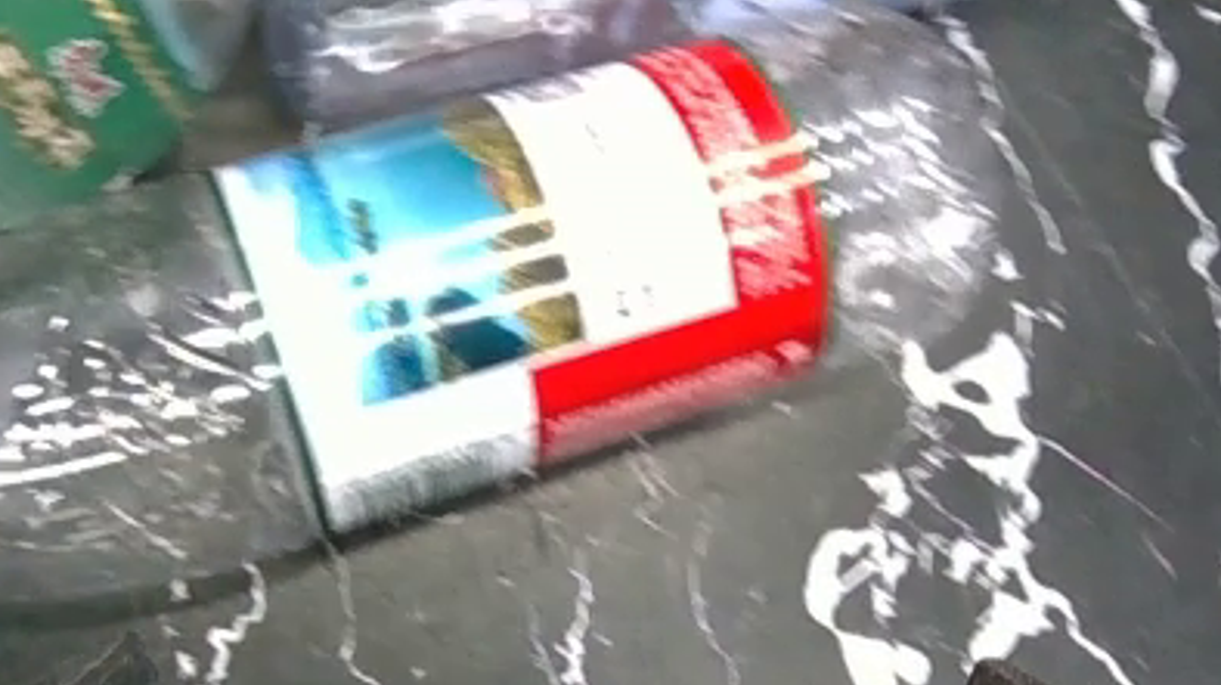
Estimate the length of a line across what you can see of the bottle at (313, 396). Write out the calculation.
True size ≈ 5.9 cm
Edges: (234, 165), (359, 528)
Apparent size = √((359 − 234)² + (528 − 165)²) = 384 px
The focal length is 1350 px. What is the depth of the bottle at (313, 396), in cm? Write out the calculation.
Distance from the camera = focal length × true size / apparent size = 1350 × 5.9 / 384 = 20.7 cm
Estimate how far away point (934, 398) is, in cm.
28.3
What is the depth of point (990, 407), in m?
0.285
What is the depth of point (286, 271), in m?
0.196
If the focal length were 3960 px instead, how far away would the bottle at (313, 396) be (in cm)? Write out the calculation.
Distance from the camera = focal length × true size / apparent size = 3960 × 5.9 / 384 = 60.8 cm
